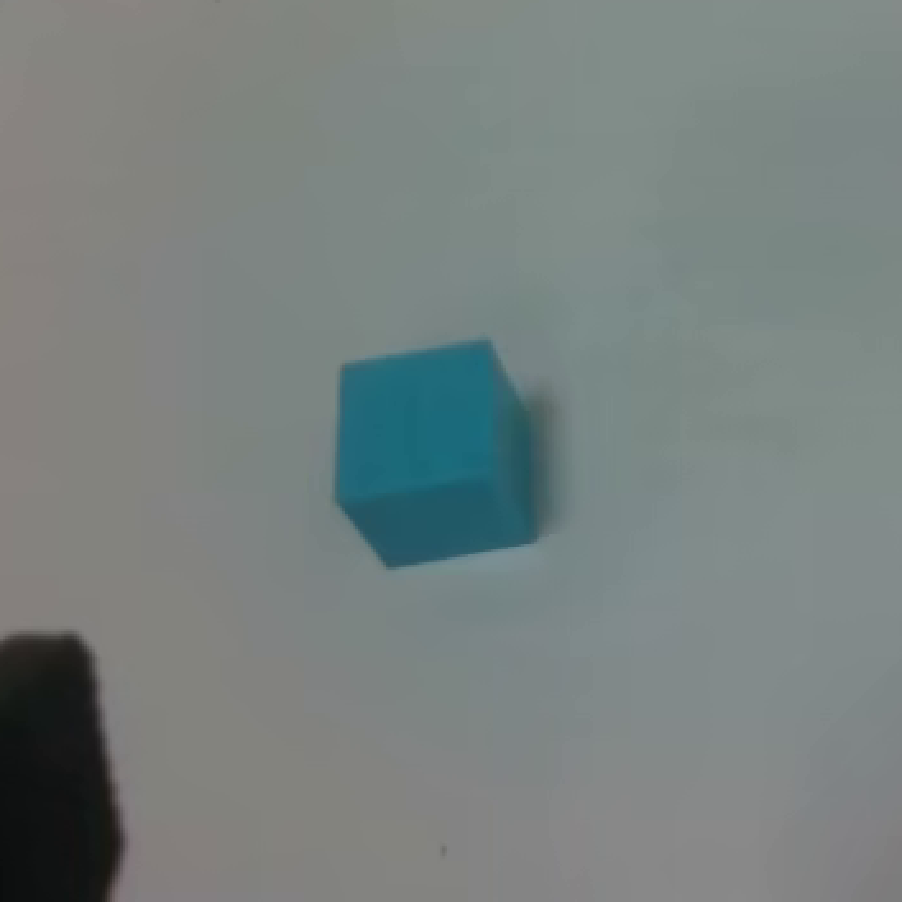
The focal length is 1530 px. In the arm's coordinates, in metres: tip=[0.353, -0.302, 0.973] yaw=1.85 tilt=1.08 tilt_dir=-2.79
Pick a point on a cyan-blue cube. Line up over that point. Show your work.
Cyan-blue cube: at (435, 448)
Going straight down, the gripper lands: below the image
Offset right in the image ≈ -0.080 m
Offset up in the image ≈ 0.166 m
Image right, in the arm's axes = (cos(yaw), sin(yaw)) = (cos(1.85), sin(1.85)) = (-0.276, 0.961)
Image up, in the arm's axes = (-sin(yaw), cos(yaw)) = (-0.961, -0.276)
Move = offset right × image right + offset up × image up = -0.080 × (-0.276, 0.961) + 0.166 × (-0.961, -0.276) = (-0.137, -0.123) m
Goal = tip + move = (0.353, -0.302) + (-0.137, -0.123) = (0.216, -0.425) m
Length of the move = √((-0.137)² + (-0.123)²) = 0.184 m
Lined up already (within 0.02 m)? 0.184 ≥ 0.02, so no
